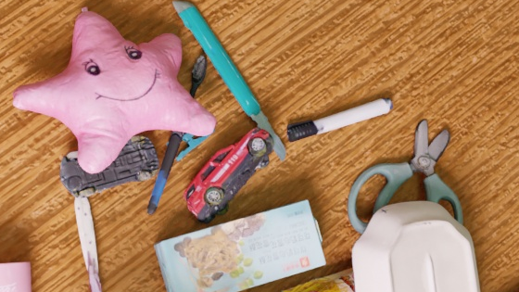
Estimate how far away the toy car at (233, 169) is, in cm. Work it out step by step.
Edges: (265, 130), (191, 213)
True span parallel to the image plane ≈ 11.9 cm
Apparent span = √((265 − 191)² + (213 − 130)²) = 111 px
Focal length ≈ 850 px
Depth = focal length × true span / apparent span = 850 × 11.9 / 111 = 91.1 cm
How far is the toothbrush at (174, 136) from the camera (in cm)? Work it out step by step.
Edges: (204, 54), (152, 213)
True span parallel to the image plane ≈ 17.8 cm
Apparent span = √((204 − 152)² + (213 − 54)²) = 167 px
Depth = focal length × true span / apparent span = 850 × 17.8 / 167 = 90.6 cm
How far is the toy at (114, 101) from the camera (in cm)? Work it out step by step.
Edges: (79, 12), (210, 134)
True span parallel to the image plane ≈ 18.2 cm
Apparent span = √((210 − 79)² + (134 − 12)²) = 179 px
Depth = focal length × true span / apparent span = 850 × 18.2 / 179 = 86.4 cm
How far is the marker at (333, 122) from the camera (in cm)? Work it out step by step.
Edges: (286, 134), (392, 104)
True span parallel to the image plane ≈ 12.5 cm
Apparent span = √((392 − 286)² + (134 − 104)²) = 110 px
Depth = focal length × true span / apparent span = 850 × 12.5 / 110 = 96.6 cm
